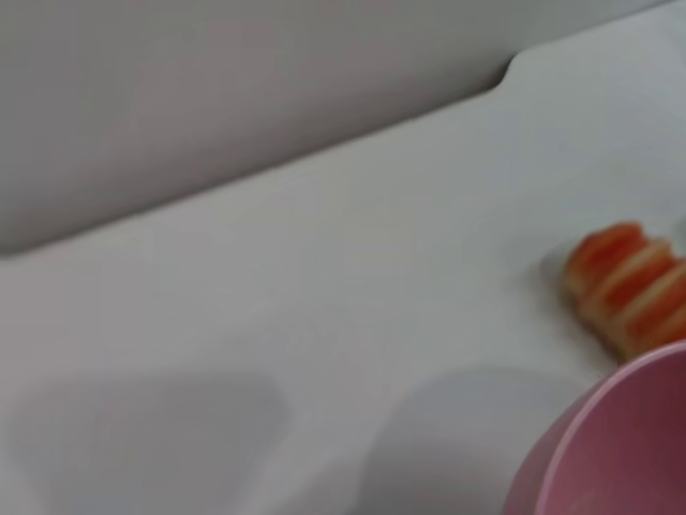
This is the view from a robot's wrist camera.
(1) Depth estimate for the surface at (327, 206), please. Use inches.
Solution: 13.4
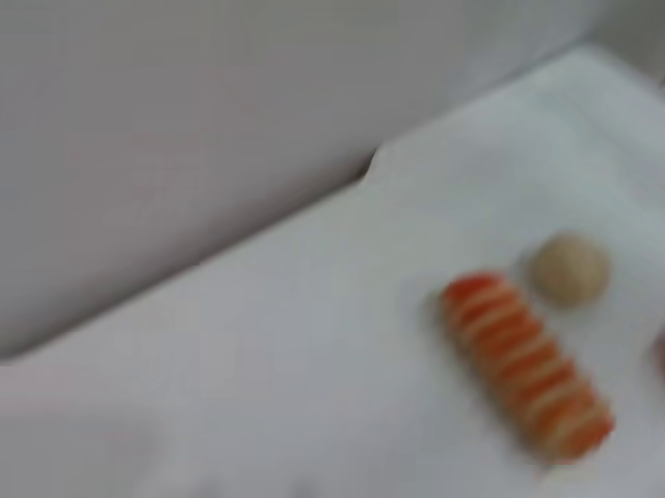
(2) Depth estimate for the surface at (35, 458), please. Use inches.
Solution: 13.7
